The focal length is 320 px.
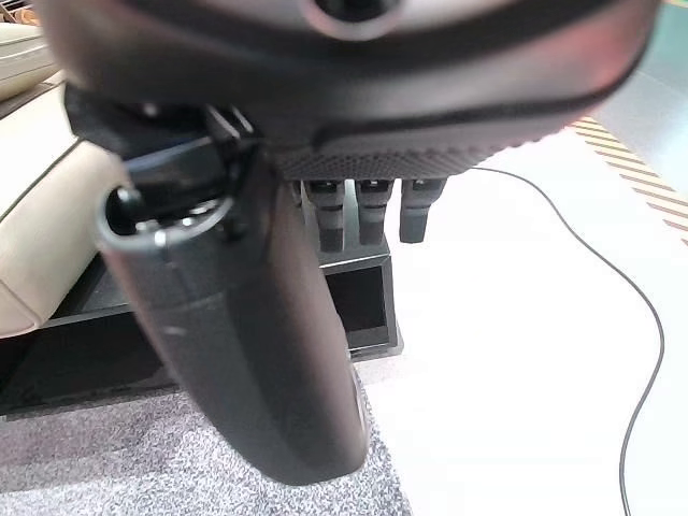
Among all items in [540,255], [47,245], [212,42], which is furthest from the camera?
[540,255]

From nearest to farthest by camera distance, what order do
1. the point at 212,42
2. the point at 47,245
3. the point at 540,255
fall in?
the point at 212,42
the point at 47,245
the point at 540,255

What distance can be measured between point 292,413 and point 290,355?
15 mm

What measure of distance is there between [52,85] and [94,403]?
0.650 metres

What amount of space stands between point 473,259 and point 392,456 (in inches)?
15.69

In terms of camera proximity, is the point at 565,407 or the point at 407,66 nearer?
the point at 407,66

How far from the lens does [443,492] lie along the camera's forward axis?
0.377 m

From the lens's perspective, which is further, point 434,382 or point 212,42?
point 434,382

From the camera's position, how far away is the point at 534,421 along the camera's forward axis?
0.419 metres

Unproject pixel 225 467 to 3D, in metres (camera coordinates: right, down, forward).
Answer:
(-0.155, 0.263, 0.421)

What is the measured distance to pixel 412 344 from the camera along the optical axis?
0.520 m

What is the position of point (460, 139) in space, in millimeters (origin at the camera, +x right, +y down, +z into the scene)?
(21, -23, 58)

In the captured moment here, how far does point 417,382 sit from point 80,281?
1.543 ft

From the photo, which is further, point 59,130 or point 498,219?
point 498,219

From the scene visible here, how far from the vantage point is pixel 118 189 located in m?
0.053

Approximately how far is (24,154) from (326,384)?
0.567 meters

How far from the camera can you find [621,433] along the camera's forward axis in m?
0.393

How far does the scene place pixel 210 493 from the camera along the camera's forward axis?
15.76 inches

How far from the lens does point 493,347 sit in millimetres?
502

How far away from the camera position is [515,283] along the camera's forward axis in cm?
58.7

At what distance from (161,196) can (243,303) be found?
2.2 cm

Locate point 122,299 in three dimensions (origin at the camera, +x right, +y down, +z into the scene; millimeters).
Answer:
(-256, 38, 374)

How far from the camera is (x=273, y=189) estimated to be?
0.193 ft
